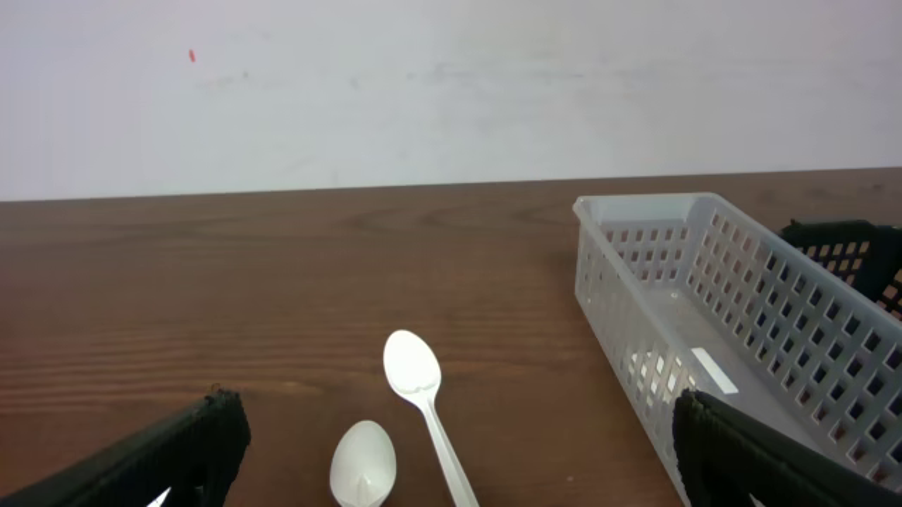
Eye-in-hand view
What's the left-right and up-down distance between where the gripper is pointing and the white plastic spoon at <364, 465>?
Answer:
51 millimeters to the left; 151 millimeters down
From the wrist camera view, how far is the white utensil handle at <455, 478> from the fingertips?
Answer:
about 189 millimeters
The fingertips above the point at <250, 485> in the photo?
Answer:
yes
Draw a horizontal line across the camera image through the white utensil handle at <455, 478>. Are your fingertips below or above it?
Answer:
above
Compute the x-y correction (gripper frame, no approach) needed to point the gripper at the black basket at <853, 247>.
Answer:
324 millimeters to the right; 84 millimeters down
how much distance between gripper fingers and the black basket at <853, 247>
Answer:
about 426 millimeters
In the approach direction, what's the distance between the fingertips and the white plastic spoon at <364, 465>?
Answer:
about 111 millimeters
